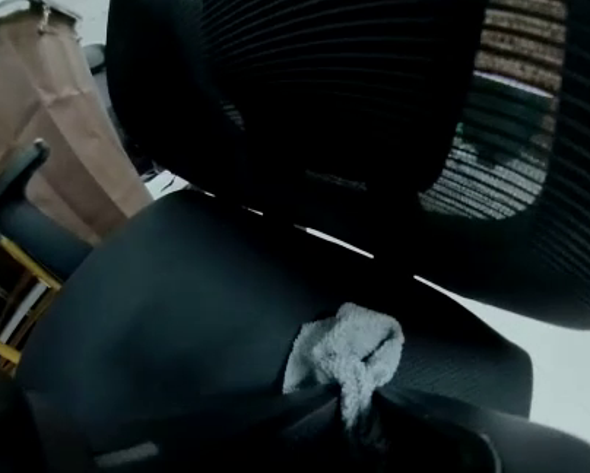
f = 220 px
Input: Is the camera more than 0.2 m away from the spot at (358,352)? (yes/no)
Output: no
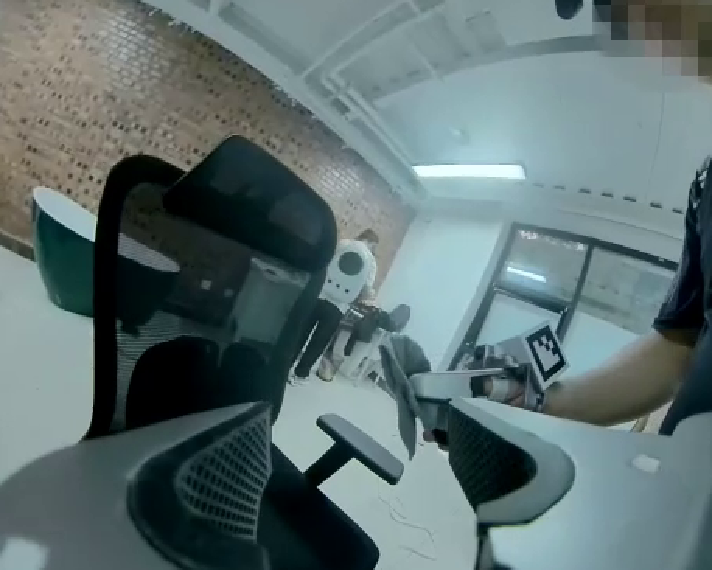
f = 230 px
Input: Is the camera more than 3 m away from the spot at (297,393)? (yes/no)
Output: no
